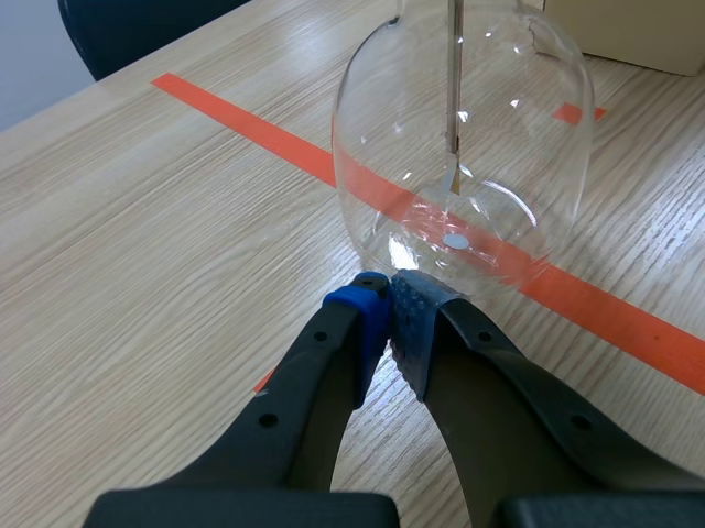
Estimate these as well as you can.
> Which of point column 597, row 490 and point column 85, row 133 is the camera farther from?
point column 85, row 133
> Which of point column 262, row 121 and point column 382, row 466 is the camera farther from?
point column 262, row 121
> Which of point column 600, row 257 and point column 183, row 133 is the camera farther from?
point column 183, row 133
